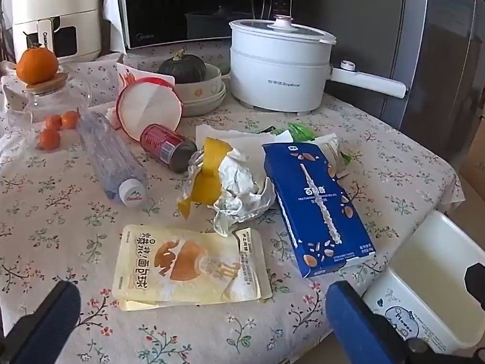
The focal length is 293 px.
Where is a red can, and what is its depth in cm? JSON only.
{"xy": [166, 143], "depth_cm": 40.7}
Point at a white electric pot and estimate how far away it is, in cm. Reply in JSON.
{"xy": [281, 64], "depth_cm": 49.8}
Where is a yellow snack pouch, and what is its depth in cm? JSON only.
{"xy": [191, 266], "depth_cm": 27.9}
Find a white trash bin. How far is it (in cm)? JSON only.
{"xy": [437, 278], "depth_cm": 43.5}
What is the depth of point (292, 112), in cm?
58.8
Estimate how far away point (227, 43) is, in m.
0.696
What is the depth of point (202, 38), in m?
0.635
